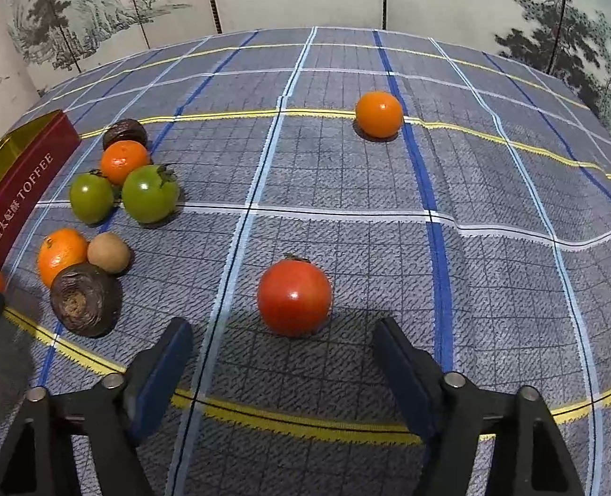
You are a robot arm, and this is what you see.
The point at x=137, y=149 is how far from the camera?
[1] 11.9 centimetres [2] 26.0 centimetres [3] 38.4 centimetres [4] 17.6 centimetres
4
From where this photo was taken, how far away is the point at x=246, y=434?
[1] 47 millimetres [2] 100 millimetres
2
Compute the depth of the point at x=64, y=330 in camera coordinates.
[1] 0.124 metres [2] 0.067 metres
1
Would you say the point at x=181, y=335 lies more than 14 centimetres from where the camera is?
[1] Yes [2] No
2
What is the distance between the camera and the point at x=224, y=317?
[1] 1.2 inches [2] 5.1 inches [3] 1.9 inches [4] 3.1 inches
2
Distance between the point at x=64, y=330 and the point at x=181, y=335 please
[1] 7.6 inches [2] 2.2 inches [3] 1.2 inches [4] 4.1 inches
4
